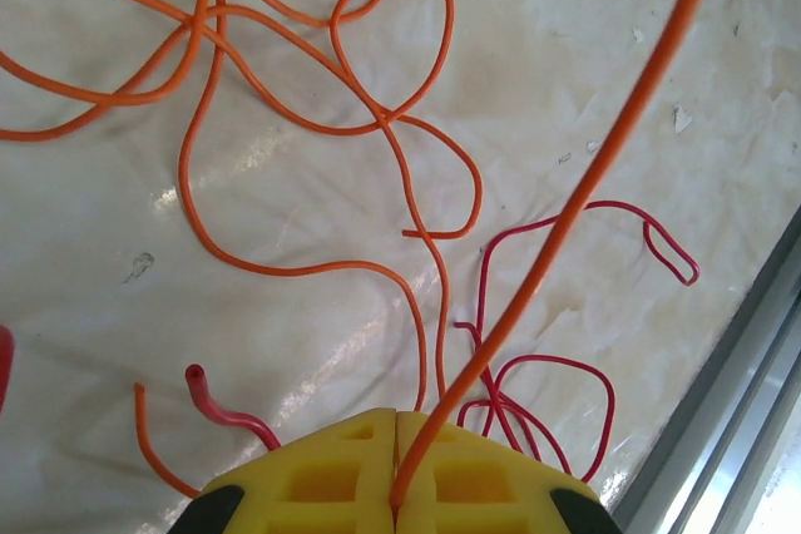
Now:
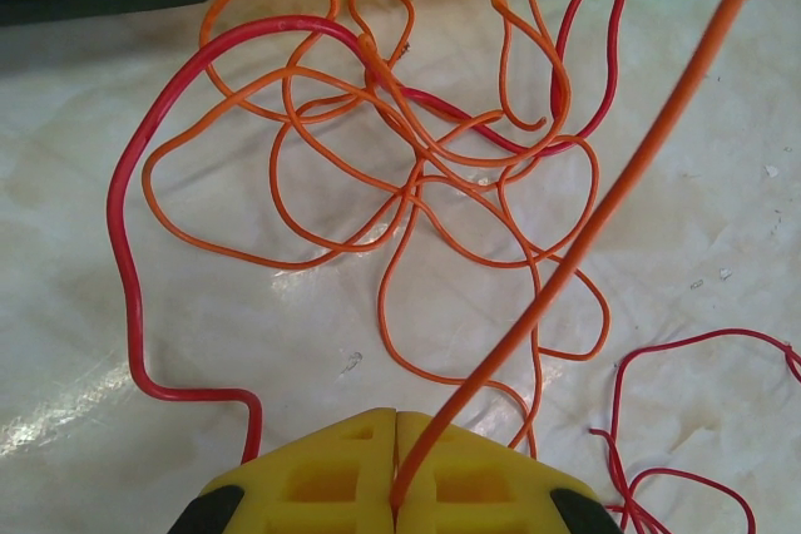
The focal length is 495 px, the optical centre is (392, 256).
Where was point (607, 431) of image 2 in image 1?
[472, 324]
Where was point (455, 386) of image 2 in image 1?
[291, 287]
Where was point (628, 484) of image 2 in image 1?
[494, 375]
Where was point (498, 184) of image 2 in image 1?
[330, 24]
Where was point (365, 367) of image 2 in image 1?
[161, 272]
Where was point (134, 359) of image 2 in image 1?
out of view
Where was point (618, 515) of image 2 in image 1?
[485, 409]
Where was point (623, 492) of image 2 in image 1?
[488, 384]
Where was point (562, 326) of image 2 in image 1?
[420, 208]
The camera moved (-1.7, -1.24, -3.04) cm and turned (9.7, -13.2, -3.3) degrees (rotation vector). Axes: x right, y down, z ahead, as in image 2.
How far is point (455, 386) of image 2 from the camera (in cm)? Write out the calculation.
Same point in image 1: (291, 287)
Lens distortion: small
With the camera's turn undone = (291, 287) rotated by (-9.7, 13.2, 3.3) degrees = (402, 369)
Disparity in x = 402 - 455 = -53 px
Pixels from centre = 402 - 392 = 10 px
Depth = (focal length × move right - pixels from centre × move ahead) / disparity = (495 × (-1.7) - 10 × (-3.04)) / (-53) = (-841.5 - (-30.4)) / (-53) = -811.1 / (-53) = 15.3 cm
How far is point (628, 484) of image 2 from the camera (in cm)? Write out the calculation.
Same point in image 1: (494, 375)
Lens distortion: small
With the camera's turn undone = (494, 375) rotated by (-9.7, 13.2, 3.3) degrees = (621, 493)
Disparity in y = 493 - 484 = 9 px, too small to triangulate
Estimated depth ≈ 16.6 cm
